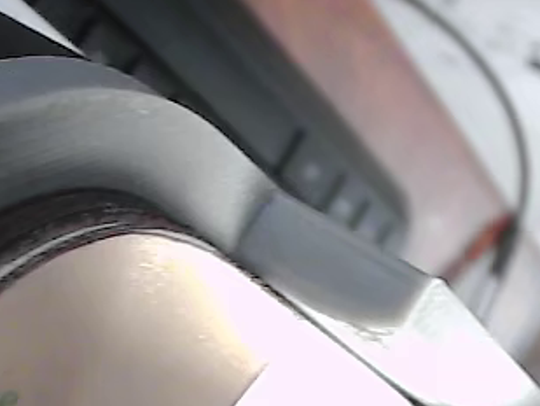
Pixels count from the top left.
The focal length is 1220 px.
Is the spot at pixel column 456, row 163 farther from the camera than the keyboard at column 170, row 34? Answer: Yes.
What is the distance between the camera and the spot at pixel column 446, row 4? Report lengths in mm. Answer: ~1742 mm.
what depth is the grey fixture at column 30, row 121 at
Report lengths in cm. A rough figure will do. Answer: ~10 cm.
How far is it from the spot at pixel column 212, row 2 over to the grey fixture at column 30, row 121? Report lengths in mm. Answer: ~477 mm.
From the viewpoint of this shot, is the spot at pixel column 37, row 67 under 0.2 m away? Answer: Yes.
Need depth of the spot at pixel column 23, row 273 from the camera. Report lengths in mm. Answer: ~96 mm.
